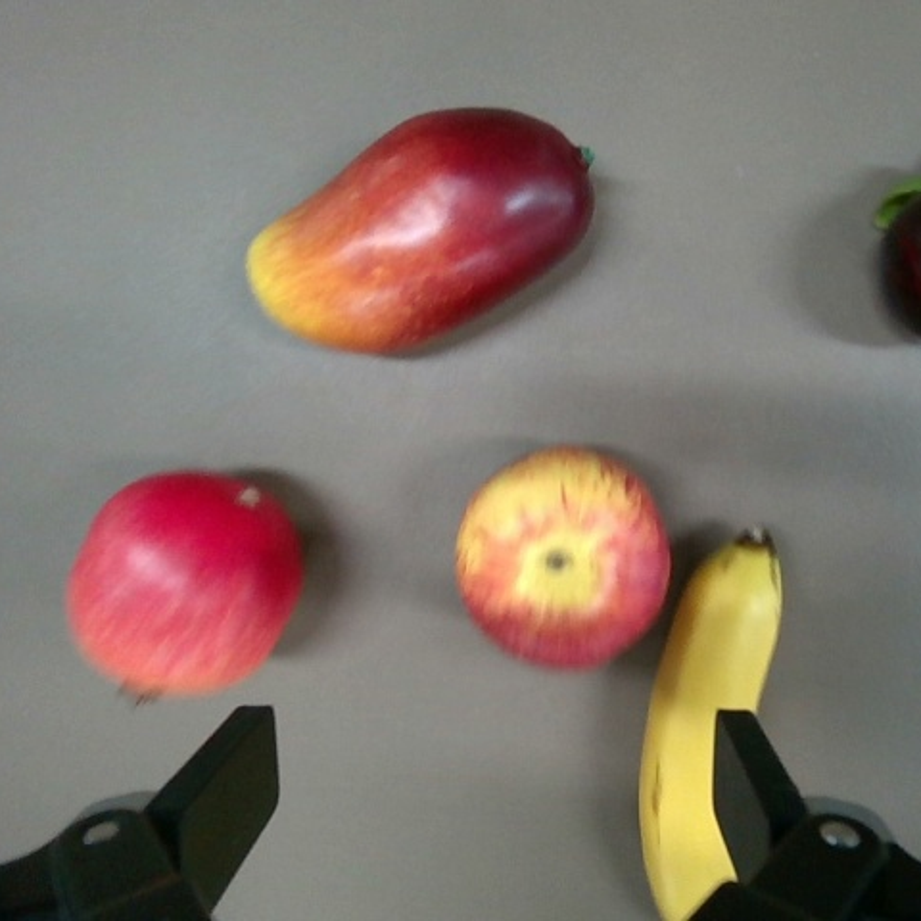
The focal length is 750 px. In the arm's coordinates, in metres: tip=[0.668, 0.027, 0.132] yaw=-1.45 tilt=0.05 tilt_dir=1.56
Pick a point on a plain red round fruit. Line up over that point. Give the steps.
Plain red round fruit: at (183, 586)
Spot straight below the gripper: (522, 641)
Offset right in the image ≈ -0.108 m
Offset up in the image ≈ 0.020 m
Image right, in the arm's axes = (cos(yaw), sin(yaw)) = (cos(-1.45), sin(-1.45)) = (0.121, -0.993)
Image up, in the arm's axes = (-sin(yaw), cos(yaw)) = (0.993, 0.121)
Move = offset right * image right + offset up * image up = -0.108 * (0.121, -0.993) + 0.020 * (0.993, 0.121) = (0.007, 0.110) m
Goal = tip + move = (0.668, 0.027) + (0.007, 0.110) = (0.675, 0.137) m
Distance to move = sqrt(0.007^2 + 0.110^2) = 0.110 m
Lined up to begin with (within 0.02 m)? 0.110 >= 0.02, so no
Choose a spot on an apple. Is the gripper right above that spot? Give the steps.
Apple: at (563, 561)
Spot straight below the gripper: (522, 641)
Offset right in the image ≈ 0.013 m
Offset up in the image ≈ 0.027 m
Image right, in the arm's axes = (cos(yaw), sin(yaw)) = (cos(-1.45), sin(-1.45)) = (0.121, -0.993)
Image up, in the arm's axes = (-sin(yaw), cos(yaw)) = (0.993, 0.121)
Move = offset right * image right + offset up * image up = 0.013 * (0.121, -0.993) + 0.027 * (0.993, 0.121) = (0.028, -0.010) m
Goal = tip + move = (0.668, 0.027) + (0.028, -0.010) = (0.696, 0.017) m
Distance to move = sqrt(0.028^2 + (-0.010)^2) = 0.030 m
Lined up (within 0.02 m)? 0.030 >= 0.02, so no
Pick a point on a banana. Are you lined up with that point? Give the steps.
Banana: at (724, 622)
Spot straight below the gripper: (522, 641)
Offset right in the image ≈ 0.069 m
Offset up in the image ≈ -0.001 m
Image right, in the arm's axes = (cos(yaw), sin(yaw)) = (cos(-1.45), sin(-1.45)) = (0.121, -0.993)
Image up, in the arm's axes = (-sin(yaw), cos(yaw)) = (0.993, 0.121)
Move = offset right * image right + offset up * image up = 0.069 * (0.121, -0.993) + (-0.001) * (0.993, 0.121) = (0.007, -0.069) m
Goal = tip + move = (0.668, 0.027) + (0.007, -0.069) = (0.675, -0.042) m
Distance to move = sqrt(0.007^2 + (-0.069)^2) = 0.069 m
Lined up (within 0.02 m)? 0.069 >= 0.02, so no
